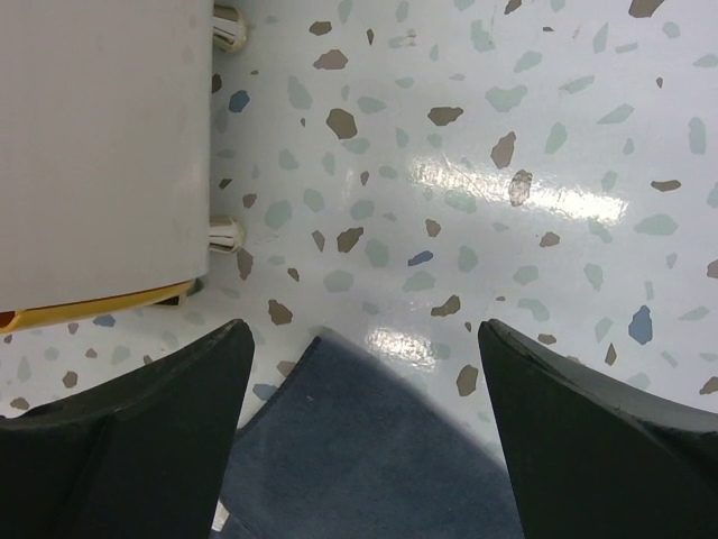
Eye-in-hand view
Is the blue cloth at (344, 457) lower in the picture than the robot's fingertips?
yes
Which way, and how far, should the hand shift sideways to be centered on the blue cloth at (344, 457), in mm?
13 left
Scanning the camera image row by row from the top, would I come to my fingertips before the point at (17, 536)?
yes
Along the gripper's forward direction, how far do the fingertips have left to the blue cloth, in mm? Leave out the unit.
10
